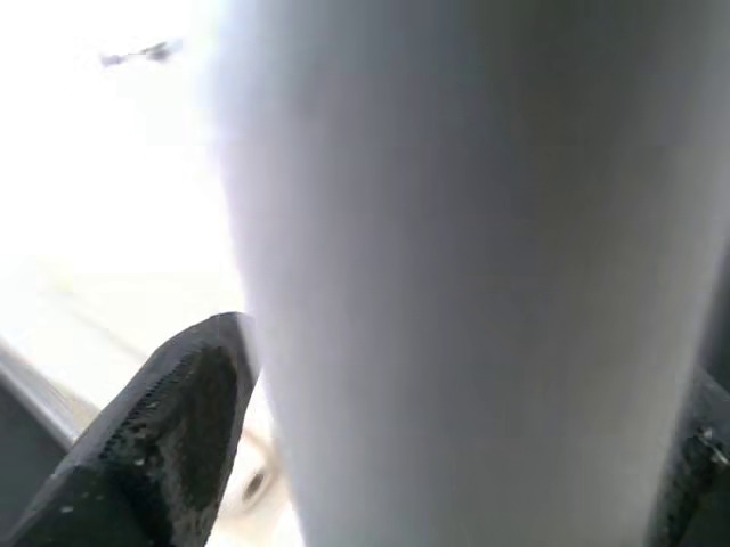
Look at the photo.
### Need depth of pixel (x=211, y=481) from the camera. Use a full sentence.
In camera coordinates, pixel (x=211, y=481) has a depth of 75 mm.

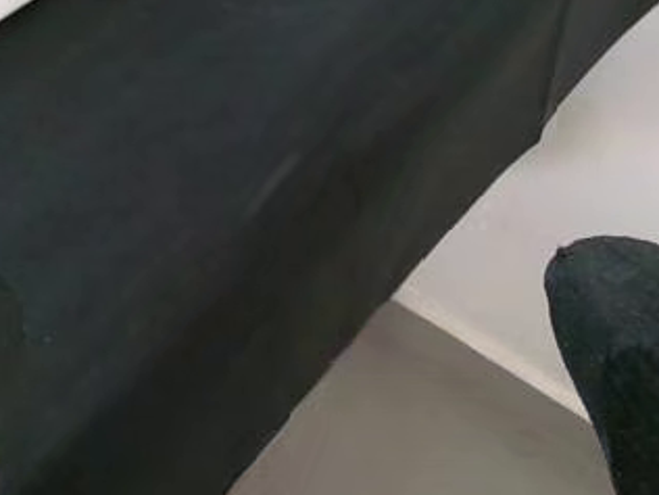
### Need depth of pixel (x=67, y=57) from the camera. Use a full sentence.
In camera coordinates, pixel (x=67, y=57) has a depth of 240 mm.

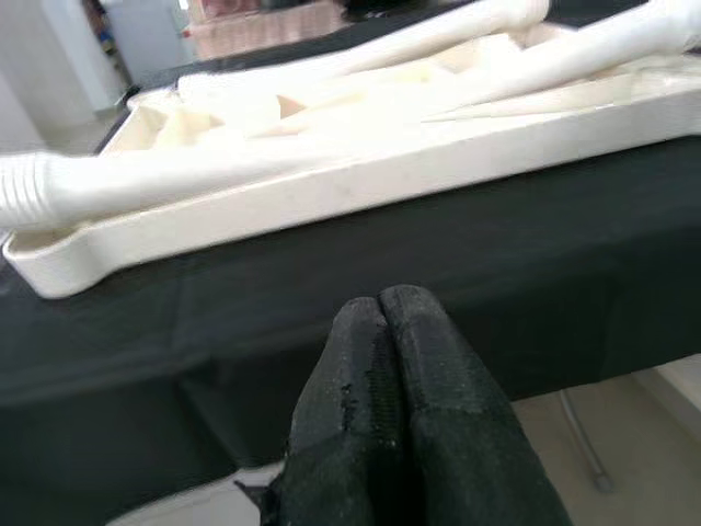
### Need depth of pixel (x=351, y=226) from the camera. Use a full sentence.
In camera coordinates, pixel (x=351, y=226) has a depth of 285 mm.

